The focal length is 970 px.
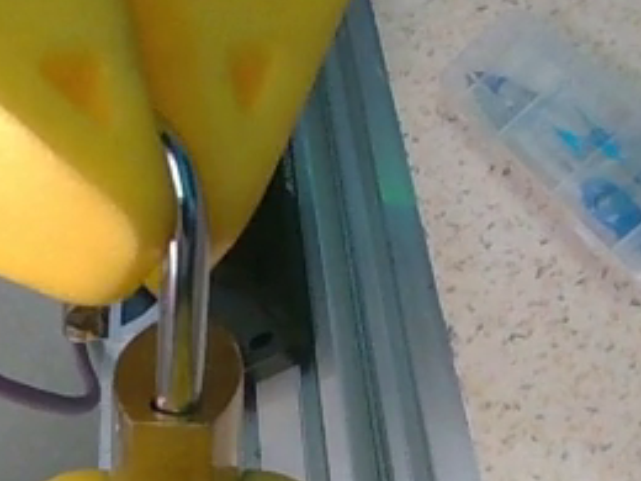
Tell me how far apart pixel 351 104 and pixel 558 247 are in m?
0.132

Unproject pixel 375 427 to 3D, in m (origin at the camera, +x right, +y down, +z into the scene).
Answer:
(0.018, 0.064, 0.341)

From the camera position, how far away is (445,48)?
16.04 inches

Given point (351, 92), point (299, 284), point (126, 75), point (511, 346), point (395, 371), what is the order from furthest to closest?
1. point (351, 92)
2. point (299, 284)
3. point (395, 371)
4. point (511, 346)
5. point (126, 75)

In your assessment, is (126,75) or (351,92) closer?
(126,75)

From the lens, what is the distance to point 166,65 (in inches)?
2.99

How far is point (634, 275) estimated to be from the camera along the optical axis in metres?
0.292

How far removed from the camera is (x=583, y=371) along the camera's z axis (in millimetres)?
305

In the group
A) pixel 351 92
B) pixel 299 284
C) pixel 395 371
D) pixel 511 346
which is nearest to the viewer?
pixel 511 346

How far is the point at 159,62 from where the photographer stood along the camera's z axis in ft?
0.250

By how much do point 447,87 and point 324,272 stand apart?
0.280 ft

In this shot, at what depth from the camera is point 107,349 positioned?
0.455 meters

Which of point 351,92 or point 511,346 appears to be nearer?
point 511,346

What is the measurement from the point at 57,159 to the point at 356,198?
334mm

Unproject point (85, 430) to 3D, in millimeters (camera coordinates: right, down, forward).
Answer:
(-109, 88, 442)

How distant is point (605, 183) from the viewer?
1.016 ft

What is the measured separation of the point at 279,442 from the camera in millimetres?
364

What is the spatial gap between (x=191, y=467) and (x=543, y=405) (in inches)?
9.58

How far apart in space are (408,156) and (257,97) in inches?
12.44

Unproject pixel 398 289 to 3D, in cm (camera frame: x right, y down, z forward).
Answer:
(2.7, 1.8, 36.4)

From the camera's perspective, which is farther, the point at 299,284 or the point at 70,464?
the point at 70,464

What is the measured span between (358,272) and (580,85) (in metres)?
0.107

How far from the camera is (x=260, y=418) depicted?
376mm
